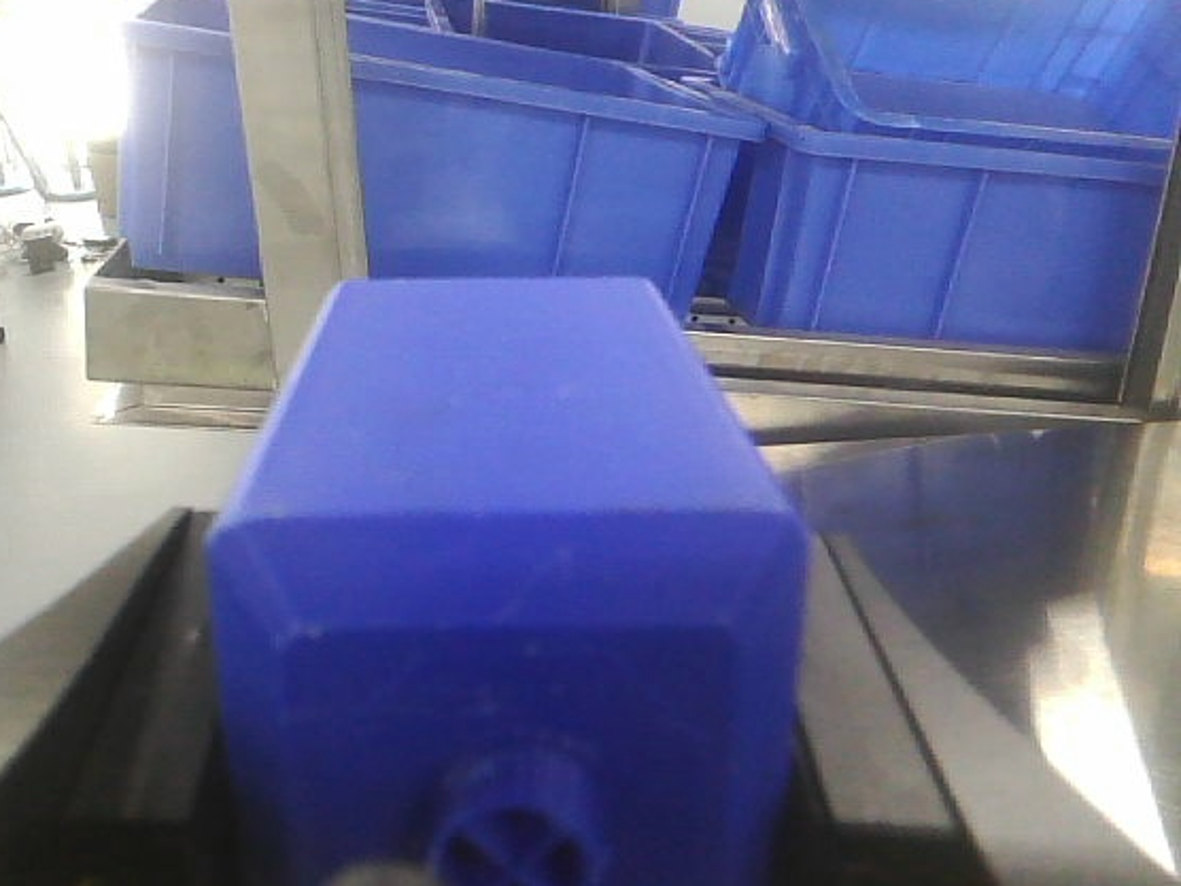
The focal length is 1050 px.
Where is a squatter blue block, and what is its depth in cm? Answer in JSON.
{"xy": [510, 434], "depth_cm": 8.7}
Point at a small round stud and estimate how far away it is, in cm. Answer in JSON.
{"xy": [510, 859], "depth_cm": 7.5}
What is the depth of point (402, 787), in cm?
7.8
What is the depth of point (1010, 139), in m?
0.739
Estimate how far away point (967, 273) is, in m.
0.767
